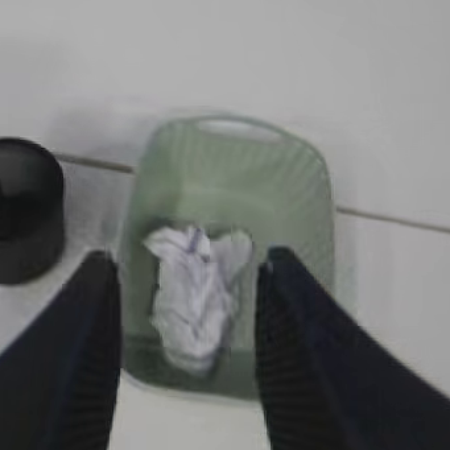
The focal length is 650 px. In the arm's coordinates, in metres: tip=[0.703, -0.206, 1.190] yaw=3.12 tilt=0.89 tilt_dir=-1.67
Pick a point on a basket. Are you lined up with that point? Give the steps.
Basket: pixel (219, 173)
Spot straight below the gripper: (121, 411)
Error right in the image ≈ 0.079 m
Error up in the image ≈ 0.188 m
Image right, in the arm's axes = (cos(yaw), sin(yaw)) = (cos(3.12), sin(3.12)) = (-1.000, 0.022)
Image up, in the arm's axes = (-sin(yaw), cos(yaw)) = (-0.022, -1.000)
Move = error right · image right + error up · image up = 0.079 · (-1.000, 0.022) + 0.188 · (-0.022, -1.000) = (-0.083, -0.186) m
New position = tip + move = (0.703, -0.206) + (-0.083, -0.186) = (0.620, -0.392) m
Length of the move = √((-0.083)² + (-0.186)²) = 0.204 m
Lined up (within 0.02 m)? 0.204 ≥ 0.02, so no
